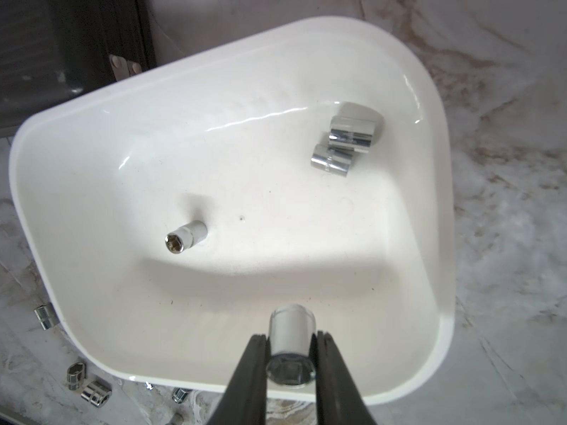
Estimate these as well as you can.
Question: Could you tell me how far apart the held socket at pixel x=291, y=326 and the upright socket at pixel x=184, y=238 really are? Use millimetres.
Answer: Measured point to point, the held socket at pixel x=291, y=326 and the upright socket at pixel x=184, y=238 are 113 mm apart.

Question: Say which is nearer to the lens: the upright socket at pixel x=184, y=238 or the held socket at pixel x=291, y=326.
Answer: Measured from the camera, the closer of the upright socket at pixel x=184, y=238 and the held socket at pixel x=291, y=326 is the held socket.

